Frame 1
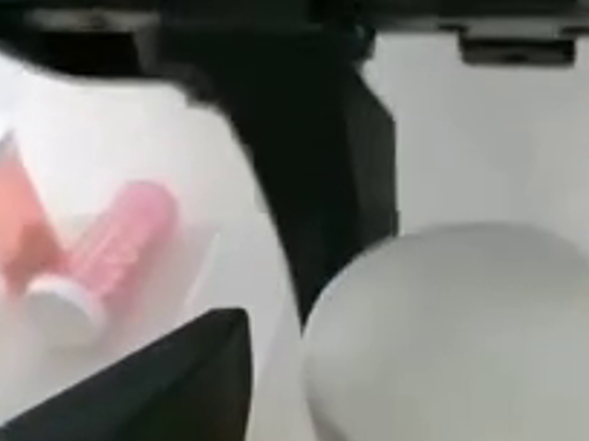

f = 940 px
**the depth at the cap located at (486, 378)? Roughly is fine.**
106 mm.

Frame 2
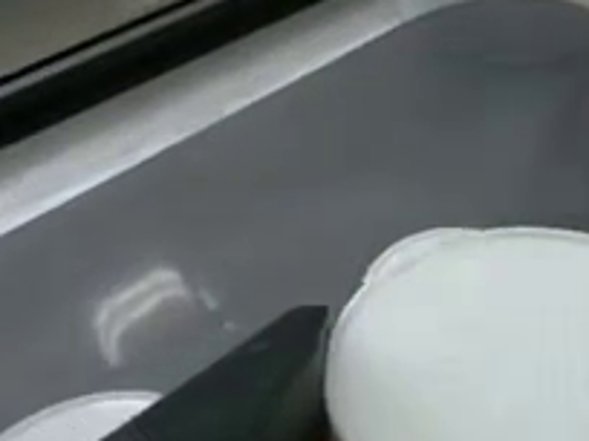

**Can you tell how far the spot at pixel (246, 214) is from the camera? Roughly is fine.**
266 mm.

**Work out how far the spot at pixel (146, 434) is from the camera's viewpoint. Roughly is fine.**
77 mm.

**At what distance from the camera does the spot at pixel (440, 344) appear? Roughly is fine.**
101 mm.

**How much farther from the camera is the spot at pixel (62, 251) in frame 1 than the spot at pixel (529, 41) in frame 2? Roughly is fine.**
70 mm.

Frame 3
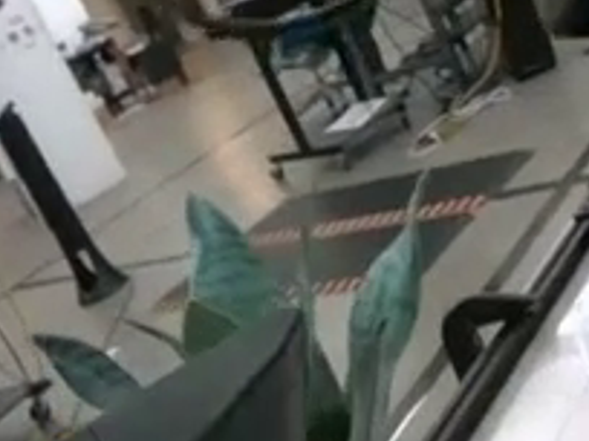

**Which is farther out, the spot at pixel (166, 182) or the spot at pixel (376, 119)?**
The spot at pixel (166, 182).

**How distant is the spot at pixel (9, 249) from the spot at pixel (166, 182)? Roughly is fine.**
919 mm.

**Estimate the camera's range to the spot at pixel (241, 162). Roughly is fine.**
5192 mm.

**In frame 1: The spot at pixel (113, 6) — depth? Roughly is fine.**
142 mm.

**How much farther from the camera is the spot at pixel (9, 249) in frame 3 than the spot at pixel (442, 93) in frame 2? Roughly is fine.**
4478 mm.

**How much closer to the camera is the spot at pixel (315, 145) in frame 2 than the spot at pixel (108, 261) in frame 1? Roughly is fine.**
50 mm.

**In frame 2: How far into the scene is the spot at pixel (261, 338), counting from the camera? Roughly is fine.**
100 mm.

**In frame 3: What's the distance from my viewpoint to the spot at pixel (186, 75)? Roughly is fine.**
5651 mm.

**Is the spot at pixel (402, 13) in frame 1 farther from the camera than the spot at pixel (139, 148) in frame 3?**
No.

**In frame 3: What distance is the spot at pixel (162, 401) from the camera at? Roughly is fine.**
83 mm.

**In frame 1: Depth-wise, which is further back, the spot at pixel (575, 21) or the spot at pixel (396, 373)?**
The spot at pixel (575, 21).

